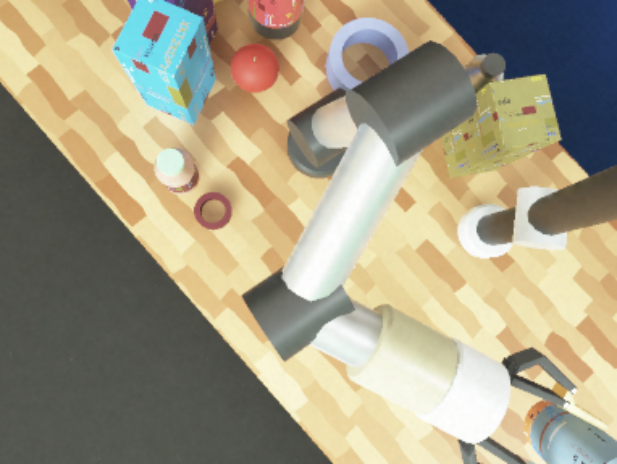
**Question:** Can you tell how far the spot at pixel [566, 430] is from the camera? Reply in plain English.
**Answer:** It's roughly 59.1 centimetres from the lens.

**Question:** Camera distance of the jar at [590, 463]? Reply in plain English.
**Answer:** It's about 54.5 centimetres away.

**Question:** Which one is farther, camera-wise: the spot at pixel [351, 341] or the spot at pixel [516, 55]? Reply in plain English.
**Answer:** I think the spot at pixel [516, 55].

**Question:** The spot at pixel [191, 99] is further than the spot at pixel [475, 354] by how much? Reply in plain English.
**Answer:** It's 18.9 centimetres deeper.

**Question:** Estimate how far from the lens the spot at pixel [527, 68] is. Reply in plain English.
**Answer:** 133.9 centimetres or so.

